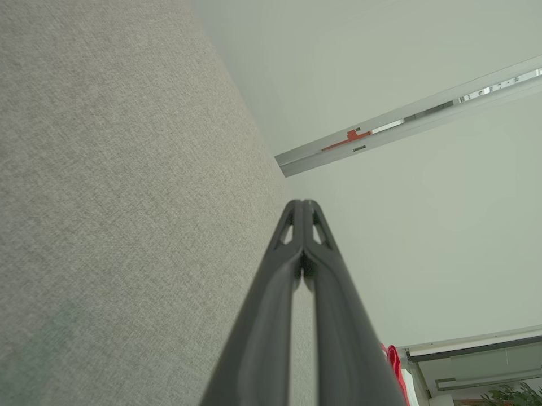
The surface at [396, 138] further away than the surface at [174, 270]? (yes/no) yes
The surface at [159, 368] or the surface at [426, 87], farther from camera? the surface at [426, 87]
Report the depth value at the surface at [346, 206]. 845 mm
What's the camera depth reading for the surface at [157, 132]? 230 mm
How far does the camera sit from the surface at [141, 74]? 233 mm
